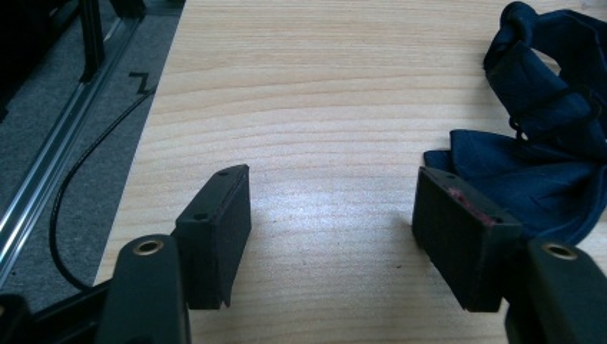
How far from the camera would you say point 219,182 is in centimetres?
8.4

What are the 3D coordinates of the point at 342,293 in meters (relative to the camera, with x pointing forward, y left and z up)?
(0.098, -0.012, -0.038)

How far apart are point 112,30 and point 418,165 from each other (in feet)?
4.333

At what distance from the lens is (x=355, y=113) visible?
0.133 m

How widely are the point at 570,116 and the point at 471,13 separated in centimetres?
10.0

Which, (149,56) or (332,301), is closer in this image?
(332,301)

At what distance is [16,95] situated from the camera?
94.5 cm

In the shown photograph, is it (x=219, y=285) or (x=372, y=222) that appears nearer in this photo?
(x=219, y=285)

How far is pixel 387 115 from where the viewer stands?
133mm

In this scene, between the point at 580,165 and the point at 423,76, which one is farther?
the point at 423,76

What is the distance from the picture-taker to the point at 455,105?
0.136 metres

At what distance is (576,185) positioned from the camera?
0.098 m

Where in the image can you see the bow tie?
(543,154)

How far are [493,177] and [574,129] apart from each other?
2.8cm

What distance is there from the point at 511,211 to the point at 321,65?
99 millimetres

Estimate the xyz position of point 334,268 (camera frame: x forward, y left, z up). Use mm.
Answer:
(101, -10, -31)

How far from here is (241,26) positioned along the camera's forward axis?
0.532ft

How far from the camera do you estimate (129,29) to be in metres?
1.104
